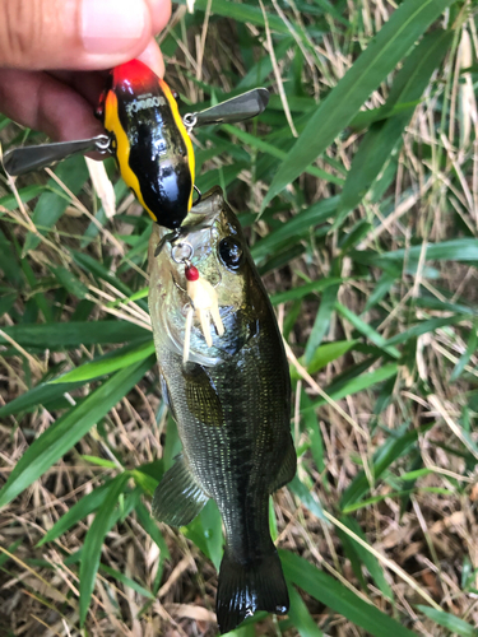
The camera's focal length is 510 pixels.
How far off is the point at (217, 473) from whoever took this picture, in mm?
The camera sees the point at (217, 473) at a depth of 243 millimetres.
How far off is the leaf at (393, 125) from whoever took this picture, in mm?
The camera sees the leaf at (393, 125) at a depth of 246 millimetres.
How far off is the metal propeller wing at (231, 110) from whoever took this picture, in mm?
The camera sees the metal propeller wing at (231, 110) at a depth of 163 millimetres.
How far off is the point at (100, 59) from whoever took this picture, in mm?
The camera sees the point at (100, 59) at a depth of 176 millimetres.
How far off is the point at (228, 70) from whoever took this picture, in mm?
The camera sees the point at (228, 70) at a depth of 366 millimetres.
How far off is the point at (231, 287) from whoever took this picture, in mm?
The camera sees the point at (231, 287) at a depth of 219 millimetres.
